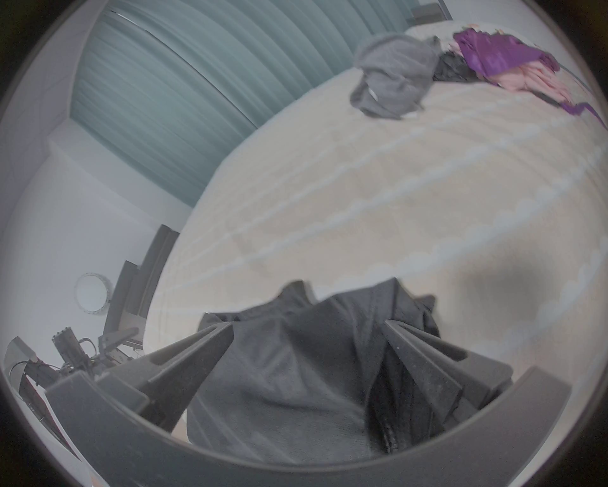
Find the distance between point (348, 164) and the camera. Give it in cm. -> Estimated at 20.7 centimetres.
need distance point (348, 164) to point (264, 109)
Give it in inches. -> Just about 55.8 inches.
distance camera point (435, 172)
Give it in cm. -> Approximately 12.6 centimetres.
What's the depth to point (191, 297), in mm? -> Depth: 318 millimetres.
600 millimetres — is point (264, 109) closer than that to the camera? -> No.
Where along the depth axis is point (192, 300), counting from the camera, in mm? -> Somewhere near 312 millimetres.
